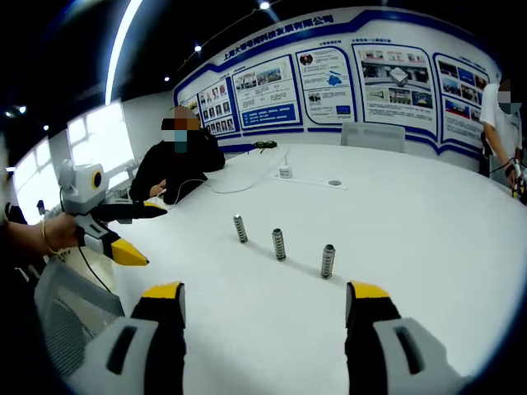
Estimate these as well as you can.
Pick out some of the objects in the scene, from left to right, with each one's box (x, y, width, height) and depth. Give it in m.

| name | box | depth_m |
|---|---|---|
| blue white wall poster | [198, 79, 38, 56] | 2.911 |
| blue white wall poster | [233, 56, 66, 72] | 2.256 |
| silver metal spring | [234, 214, 14, 29] | 0.309 |
| black sunglasses | [254, 141, 23, 9] | 1.118 |
| silver metal spring | [272, 228, 15, 33] | 0.246 |
| white power adapter | [279, 156, 14, 23] | 0.563 |
| blue white wall poster | [296, 48, 59, 76] | 1.637 |
| silver metal spring | [320, 244, 15, 35] | 0.199 |
| gray mesh chair | [341, 123, 64, 29] | 0.835 |

